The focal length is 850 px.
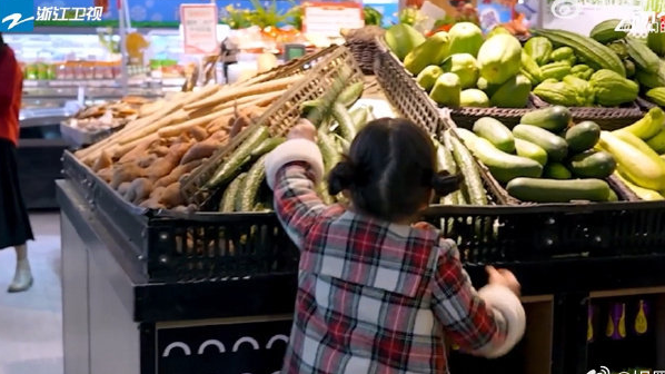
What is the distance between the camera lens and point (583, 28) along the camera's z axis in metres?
3.25

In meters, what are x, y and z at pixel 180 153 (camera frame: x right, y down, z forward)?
(-0.41, -0.09, 2.31)

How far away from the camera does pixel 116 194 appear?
7.11 ft

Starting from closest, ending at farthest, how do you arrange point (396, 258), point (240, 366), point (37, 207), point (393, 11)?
point (396, 258) → point (240, 366) → point (37, 207) → point (393, 11)

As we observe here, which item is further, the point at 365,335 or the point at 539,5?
the point at 539,5

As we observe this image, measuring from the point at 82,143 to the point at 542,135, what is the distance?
276 cm

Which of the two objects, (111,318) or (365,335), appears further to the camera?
(111,318)

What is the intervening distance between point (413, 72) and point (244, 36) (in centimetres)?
225

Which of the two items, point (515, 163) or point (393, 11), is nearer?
point (515, 163)

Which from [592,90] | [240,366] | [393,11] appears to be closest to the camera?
[240,366]

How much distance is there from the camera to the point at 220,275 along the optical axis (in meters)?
1.83

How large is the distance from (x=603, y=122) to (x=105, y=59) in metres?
6.86

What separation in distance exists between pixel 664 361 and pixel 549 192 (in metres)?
0.60

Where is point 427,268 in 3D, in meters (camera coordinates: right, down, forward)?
(0.18, 0.15, 1.61)

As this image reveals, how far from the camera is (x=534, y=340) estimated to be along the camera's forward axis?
7.06ft

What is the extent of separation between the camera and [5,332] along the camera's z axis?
14.3ft

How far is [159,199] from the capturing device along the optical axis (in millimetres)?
1997

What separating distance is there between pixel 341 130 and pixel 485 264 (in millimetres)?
558

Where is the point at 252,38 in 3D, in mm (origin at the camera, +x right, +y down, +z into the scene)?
(-439, -819, 4686)

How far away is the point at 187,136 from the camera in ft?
8.32

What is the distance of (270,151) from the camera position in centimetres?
207

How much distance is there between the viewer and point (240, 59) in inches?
177

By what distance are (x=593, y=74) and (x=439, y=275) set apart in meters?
1.41
